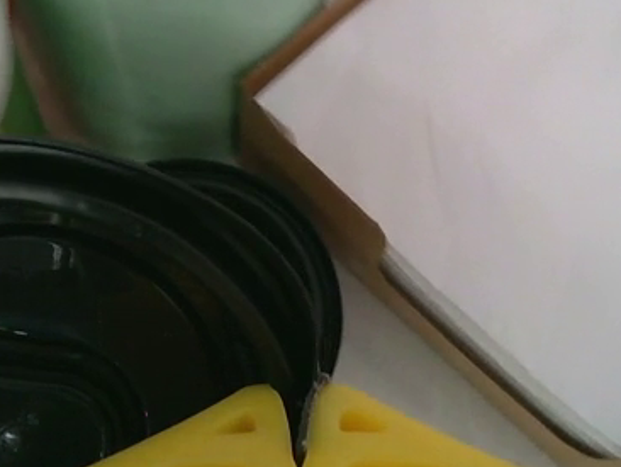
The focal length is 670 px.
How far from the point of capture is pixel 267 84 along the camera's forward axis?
191 millimetres

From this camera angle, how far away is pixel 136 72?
0.181 meters

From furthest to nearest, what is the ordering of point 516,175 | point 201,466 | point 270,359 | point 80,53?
point 516,175 → point 80,53 → point 270,359 → point 201,466

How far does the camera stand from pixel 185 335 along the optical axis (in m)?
0.103

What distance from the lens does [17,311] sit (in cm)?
9.9

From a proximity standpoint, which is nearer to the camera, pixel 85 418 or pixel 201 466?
pixel 201 466

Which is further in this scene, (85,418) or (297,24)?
(297,24)

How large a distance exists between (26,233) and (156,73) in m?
0.099

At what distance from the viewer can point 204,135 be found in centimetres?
21.8

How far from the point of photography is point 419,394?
22.3cm

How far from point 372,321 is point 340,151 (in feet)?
0.216

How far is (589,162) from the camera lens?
0.209m

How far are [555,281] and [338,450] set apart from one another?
0.139 metres

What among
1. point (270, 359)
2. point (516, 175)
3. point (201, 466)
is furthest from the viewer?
point (516, 175)

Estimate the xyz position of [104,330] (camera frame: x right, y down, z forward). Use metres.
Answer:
(-0.031, 0.015, 0.102)

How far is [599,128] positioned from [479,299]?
2.87 inches

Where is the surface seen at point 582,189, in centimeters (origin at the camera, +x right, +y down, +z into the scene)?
(8.3, -1.4, 20.5)

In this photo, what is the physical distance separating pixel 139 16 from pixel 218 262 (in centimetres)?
9.1

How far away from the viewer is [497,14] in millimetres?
222

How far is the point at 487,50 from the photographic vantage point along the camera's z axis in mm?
216

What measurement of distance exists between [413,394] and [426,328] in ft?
0.077

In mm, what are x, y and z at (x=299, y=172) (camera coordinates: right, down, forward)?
(-3, -18, 193)

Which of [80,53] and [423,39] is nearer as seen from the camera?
[80,53]
